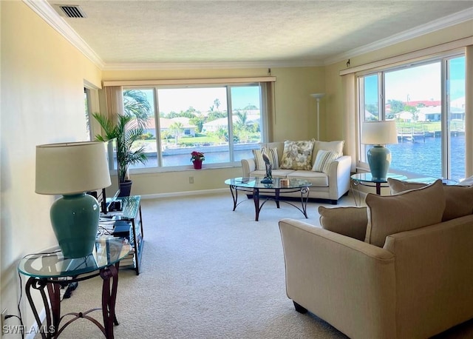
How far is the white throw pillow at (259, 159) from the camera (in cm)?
625.0
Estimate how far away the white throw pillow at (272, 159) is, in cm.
635.9
